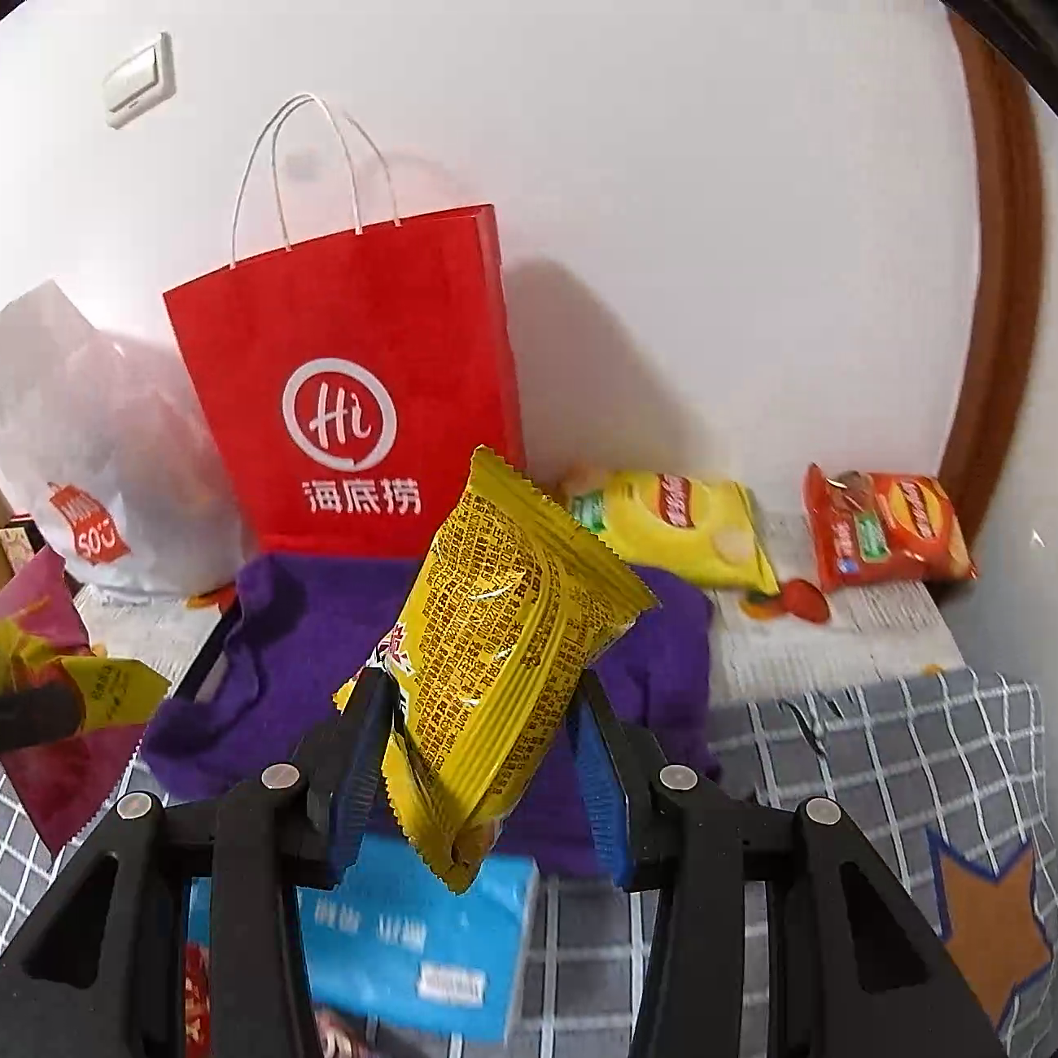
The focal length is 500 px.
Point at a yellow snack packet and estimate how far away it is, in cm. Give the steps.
Location: (517, 601)
Edges: (396, 621), (557, 727)
Span in pixels = sqrt((557 - 396)^2 + (727 - 621)^2) = 193 px
Real span: about 4.1 cm
Depth = focal length * real span / span in pixels = 500 * 4.1 / 193 = 10.6 cm
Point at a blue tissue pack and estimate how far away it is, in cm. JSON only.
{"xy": [395, 949], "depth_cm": 15.3}
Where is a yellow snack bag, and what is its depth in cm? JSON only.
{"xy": [688, 526], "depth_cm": 36.3}
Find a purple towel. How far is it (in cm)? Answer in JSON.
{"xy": [313, 618], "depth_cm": 38.4}
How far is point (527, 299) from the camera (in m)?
0.36
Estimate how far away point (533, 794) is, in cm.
25.5
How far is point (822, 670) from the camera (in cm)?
28.6
